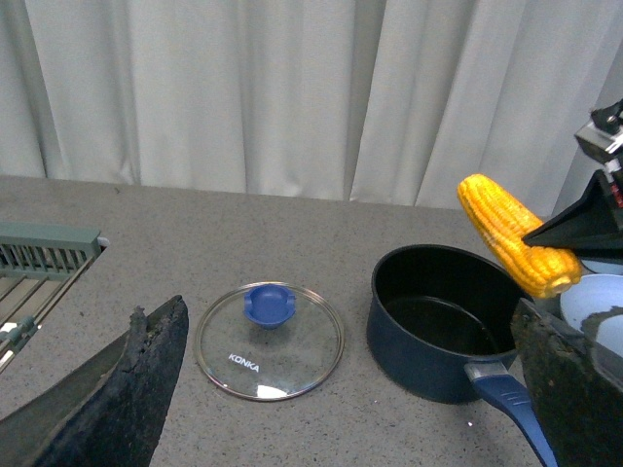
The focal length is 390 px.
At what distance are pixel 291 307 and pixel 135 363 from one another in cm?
34.9

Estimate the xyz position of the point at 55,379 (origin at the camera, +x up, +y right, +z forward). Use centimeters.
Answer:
(-14.2, -25.9, 39.1)

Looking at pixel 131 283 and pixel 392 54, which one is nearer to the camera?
pixel 131 283

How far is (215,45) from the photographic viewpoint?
593 mm

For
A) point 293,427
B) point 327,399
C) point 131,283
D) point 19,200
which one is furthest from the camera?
point 19,200

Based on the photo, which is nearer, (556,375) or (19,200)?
(556,375)

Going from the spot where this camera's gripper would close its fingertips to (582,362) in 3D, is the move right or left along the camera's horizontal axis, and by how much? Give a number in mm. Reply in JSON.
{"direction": "right", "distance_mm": 43}

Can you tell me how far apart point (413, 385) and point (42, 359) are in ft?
1.282

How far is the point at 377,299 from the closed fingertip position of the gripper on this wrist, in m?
0.303

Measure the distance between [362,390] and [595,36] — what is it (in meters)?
0.605

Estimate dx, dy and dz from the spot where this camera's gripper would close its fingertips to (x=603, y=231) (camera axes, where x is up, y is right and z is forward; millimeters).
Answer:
(24, 183, 153)

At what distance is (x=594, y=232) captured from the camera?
25.8cm

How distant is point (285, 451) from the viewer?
343 mm

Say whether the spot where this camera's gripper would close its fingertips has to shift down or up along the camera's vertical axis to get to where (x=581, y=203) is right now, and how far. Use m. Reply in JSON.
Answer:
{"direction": "up", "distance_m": 0.043}

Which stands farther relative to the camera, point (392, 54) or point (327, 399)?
point (392, 54)

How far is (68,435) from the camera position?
5.8 centimetres

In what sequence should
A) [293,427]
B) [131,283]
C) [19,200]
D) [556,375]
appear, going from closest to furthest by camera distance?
[556,375] < [293,427] < [131,283] < [19,200]

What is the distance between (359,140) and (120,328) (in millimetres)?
472

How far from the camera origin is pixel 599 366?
0.072 metres

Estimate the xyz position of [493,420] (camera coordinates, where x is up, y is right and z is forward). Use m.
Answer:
(-0.179, 0.180, 0.381)

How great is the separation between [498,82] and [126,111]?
61.9 centimetres

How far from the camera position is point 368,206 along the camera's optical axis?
724 mm

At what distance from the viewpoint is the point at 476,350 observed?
445 mm

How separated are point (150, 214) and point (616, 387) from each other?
67.6cm

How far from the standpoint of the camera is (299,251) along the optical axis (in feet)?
1.950

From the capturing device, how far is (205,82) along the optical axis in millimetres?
625

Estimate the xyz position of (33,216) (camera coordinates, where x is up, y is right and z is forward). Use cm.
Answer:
(3.9, -45.9, 63.7)
